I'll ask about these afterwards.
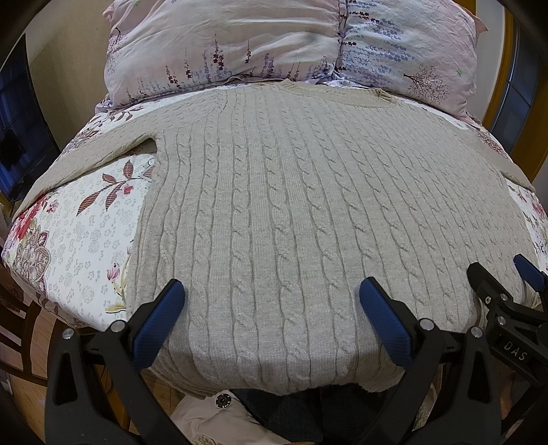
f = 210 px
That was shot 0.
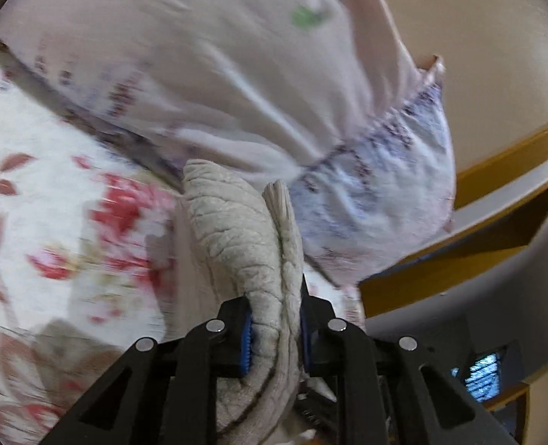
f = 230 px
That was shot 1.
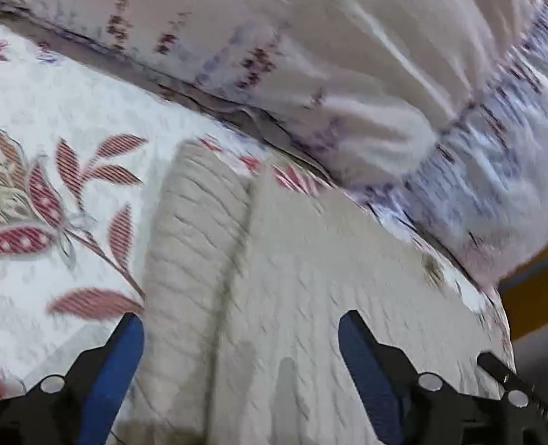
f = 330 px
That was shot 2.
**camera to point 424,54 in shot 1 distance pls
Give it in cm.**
~24.6 cm.

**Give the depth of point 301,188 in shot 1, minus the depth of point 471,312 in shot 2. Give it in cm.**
-9.3 cm.

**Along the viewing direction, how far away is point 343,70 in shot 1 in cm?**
~18.4 cm.

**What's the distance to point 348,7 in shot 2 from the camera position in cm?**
~18.7 cm.

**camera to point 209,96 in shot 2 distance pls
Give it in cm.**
~25.1 cm.

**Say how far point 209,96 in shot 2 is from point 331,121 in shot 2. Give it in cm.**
~10.2 cm.

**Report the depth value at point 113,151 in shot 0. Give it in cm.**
~19.2 cm.

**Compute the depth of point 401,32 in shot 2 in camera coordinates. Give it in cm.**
~21.1 cm.

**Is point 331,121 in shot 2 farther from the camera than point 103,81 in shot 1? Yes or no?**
Yes.

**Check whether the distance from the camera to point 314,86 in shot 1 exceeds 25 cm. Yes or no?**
No.

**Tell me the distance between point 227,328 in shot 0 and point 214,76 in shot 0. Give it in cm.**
~41.7 cm.

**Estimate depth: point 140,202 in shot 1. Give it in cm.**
~19.4 cm.

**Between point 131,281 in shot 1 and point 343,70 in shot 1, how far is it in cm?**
~26.5 cm.

